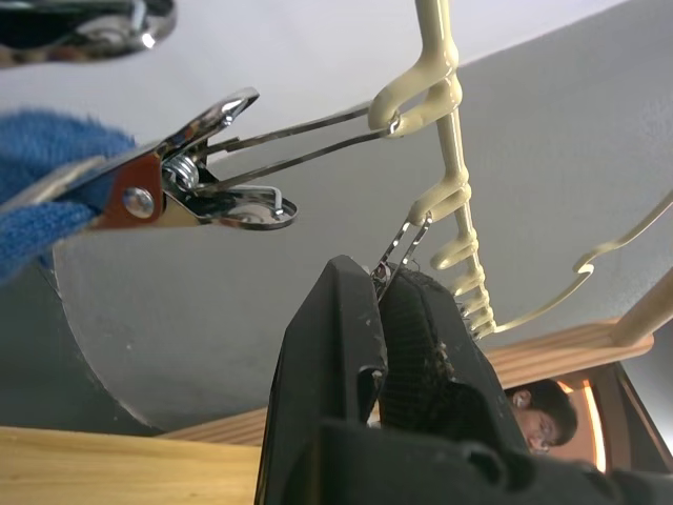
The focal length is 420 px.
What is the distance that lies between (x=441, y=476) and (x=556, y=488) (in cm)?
1.4

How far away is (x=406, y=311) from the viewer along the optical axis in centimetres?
7.9

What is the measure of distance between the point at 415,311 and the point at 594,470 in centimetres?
3.5

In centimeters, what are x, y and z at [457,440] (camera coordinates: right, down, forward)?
(1.8, 2.9, 6.3)

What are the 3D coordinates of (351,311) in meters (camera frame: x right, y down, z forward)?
(0.002, 0.010, 0.070)

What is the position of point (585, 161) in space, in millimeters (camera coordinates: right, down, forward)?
(376, -140, 626)

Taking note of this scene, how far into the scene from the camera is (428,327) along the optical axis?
0.236 ft

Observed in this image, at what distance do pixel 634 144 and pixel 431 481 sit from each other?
72.6cm

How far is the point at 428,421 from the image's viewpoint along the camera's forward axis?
0.218 feet

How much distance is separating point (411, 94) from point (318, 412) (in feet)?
0.247

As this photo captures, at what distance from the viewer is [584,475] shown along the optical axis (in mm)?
51

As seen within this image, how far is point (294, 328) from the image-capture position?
7.5 centimetres

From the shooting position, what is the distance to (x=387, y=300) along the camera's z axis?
0.285ft

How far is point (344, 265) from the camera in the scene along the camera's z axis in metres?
0.084

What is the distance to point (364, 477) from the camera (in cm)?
4.6

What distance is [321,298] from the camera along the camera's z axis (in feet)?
0.255

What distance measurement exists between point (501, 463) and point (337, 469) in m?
0.021
